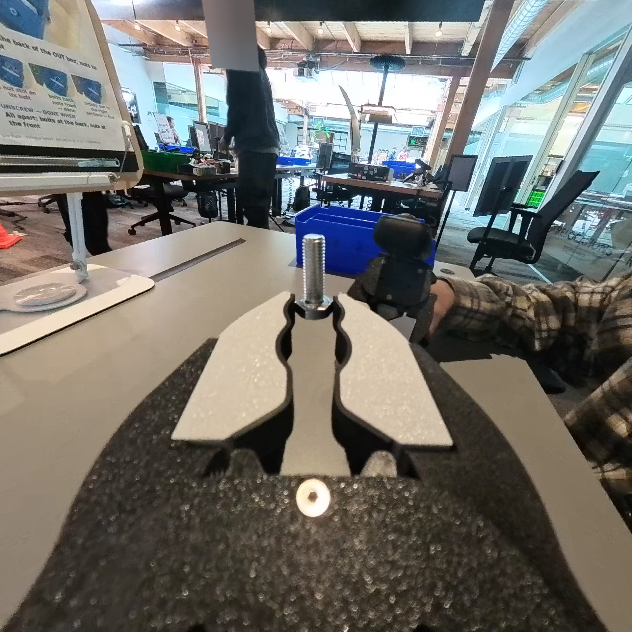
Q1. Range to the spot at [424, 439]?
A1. 6.4 centimetres

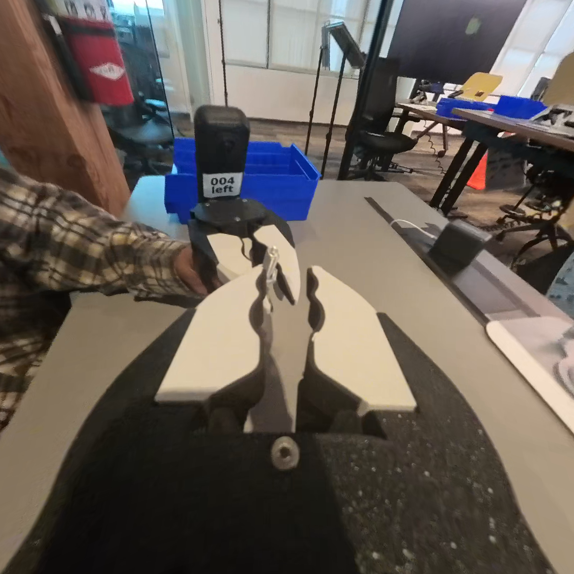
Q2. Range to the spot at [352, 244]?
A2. 49.3 centimetres

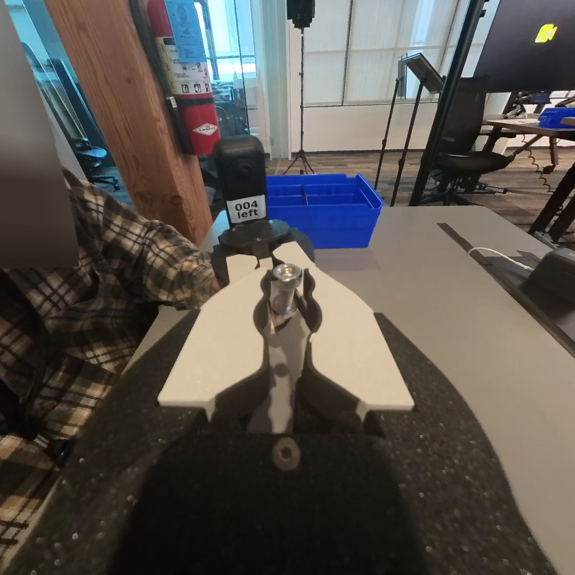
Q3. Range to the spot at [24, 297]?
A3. 24.6 centimetres

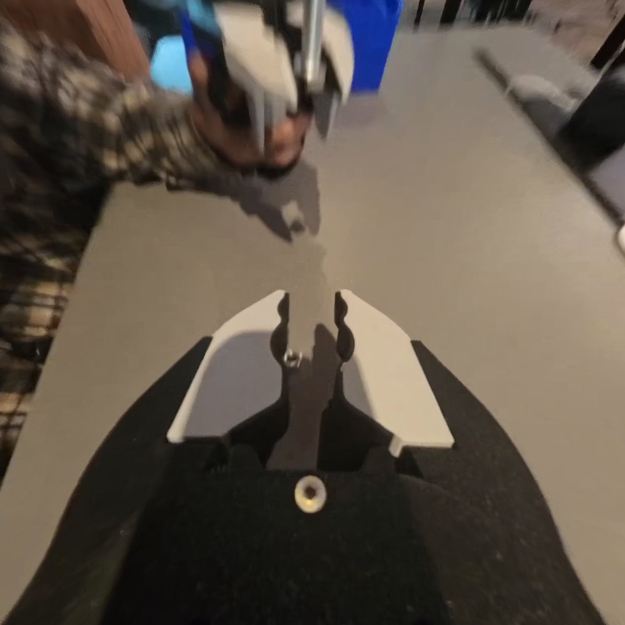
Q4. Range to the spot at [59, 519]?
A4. 17.8 centimetres

